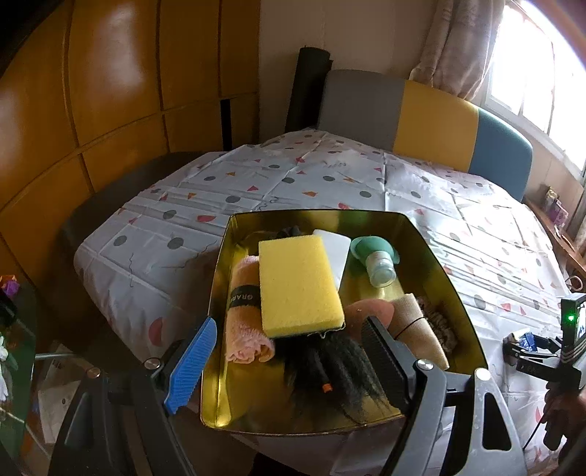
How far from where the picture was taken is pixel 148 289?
0.884ft

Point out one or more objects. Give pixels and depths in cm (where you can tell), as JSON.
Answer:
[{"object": "gold tray", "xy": [311, 216], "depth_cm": 32.9}, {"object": "green-capped bottle", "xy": [377, 260], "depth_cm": 26.7}, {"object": "peach puff", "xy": [370, 311]}, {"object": "beige roll", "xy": [418, 329], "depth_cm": 19.9}, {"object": "rolled pink towel", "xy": [243, 325], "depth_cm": 19.8}, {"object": "black hairpiece", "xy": [329, 381], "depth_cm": 15.9}]

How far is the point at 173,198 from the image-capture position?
0.448m

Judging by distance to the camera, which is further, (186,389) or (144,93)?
(144,93)

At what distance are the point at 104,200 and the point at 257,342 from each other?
63.3 centimetres

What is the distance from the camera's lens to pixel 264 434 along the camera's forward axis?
0.120 m

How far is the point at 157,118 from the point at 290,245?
2.860ft

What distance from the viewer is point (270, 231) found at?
0.343m

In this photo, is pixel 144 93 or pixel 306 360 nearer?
pixel 306 360

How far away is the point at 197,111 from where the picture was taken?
0.844m

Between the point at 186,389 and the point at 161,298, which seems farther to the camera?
the point at 161,298

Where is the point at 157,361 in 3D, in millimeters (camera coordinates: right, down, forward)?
(-51, 41, 70)

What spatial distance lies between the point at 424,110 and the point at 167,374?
44.45 inches

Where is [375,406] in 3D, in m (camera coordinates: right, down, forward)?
(0.069, 0.118, 0.138)

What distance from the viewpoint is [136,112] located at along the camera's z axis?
22.12 inches

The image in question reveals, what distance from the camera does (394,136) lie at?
32.28 inches

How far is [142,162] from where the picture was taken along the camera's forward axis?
2.285 ft

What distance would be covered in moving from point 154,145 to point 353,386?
989mm
